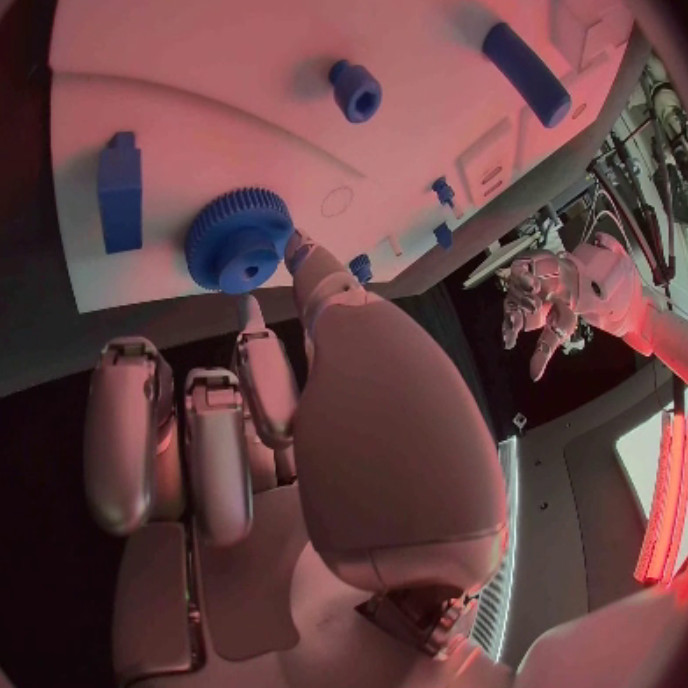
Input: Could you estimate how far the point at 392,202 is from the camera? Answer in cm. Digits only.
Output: 17.3
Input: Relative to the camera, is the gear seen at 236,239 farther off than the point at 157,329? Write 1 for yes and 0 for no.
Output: 0
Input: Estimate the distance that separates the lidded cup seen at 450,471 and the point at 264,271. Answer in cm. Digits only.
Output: not in this picture
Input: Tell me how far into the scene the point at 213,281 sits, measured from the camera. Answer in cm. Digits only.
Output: 11.7
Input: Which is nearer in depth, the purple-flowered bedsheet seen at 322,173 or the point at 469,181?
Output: not visible
